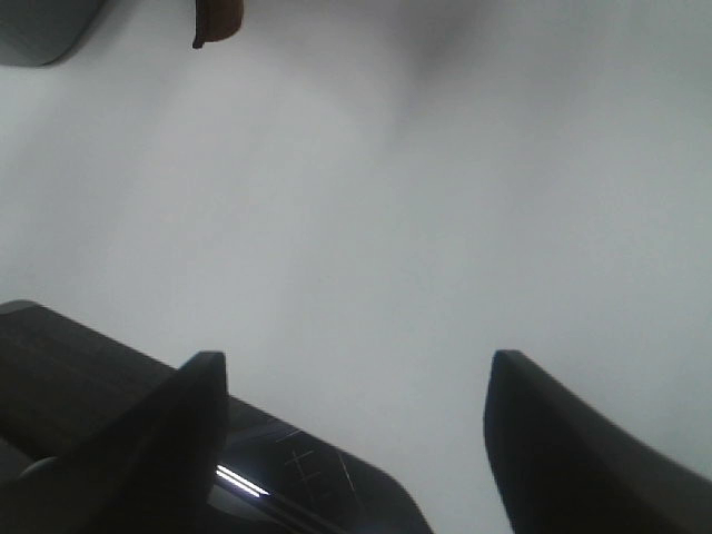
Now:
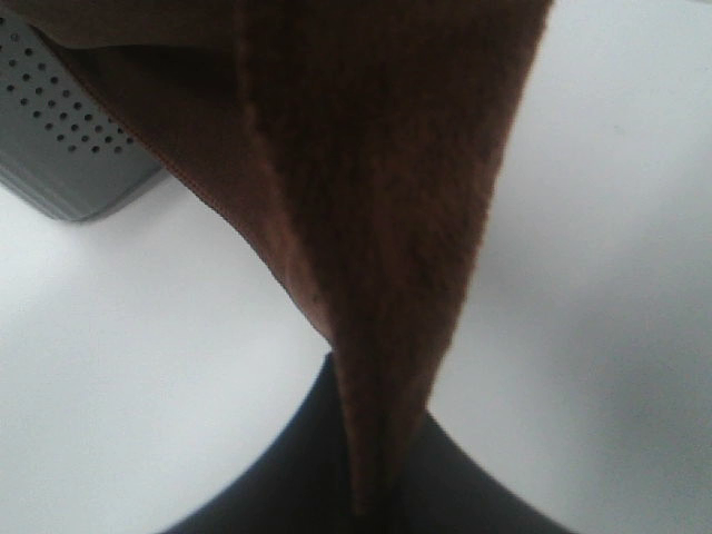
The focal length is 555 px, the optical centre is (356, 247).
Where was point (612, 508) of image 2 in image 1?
[442, 88]
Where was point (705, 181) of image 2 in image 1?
out of view
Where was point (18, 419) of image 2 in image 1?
[87, 199]
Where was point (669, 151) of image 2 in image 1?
out of view
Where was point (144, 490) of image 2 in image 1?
[184, 195]
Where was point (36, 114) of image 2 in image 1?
out of view
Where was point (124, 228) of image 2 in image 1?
[111, 73]
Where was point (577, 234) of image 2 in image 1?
out of view
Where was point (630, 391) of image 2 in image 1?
[441, 32]
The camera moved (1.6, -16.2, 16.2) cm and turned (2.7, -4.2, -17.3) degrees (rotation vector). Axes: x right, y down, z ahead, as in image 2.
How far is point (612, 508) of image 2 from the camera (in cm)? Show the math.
Same point in image 1: (442, 88)
Lens distortion: small
Without the rotation = (442, 88) rotated by (-2.7, 4.2, 17.3) degrees = (522, 152)
Shift in y = 152 - 508 = -356 px
Pixels from centre = 152 - 247 = -95 px
Depth = (focal length * move down - pixels from centre * move ahead) / shift = (555 * (-16.2) - (-95) * 16.2) / (-356) = (-8991 - (-1539)) / (-356) = -7452 / (-356) = 20.9 cm
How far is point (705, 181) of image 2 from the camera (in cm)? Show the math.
Same point in image 1: out of view, so can't triangulate
Depth ≈ 25.9 cm
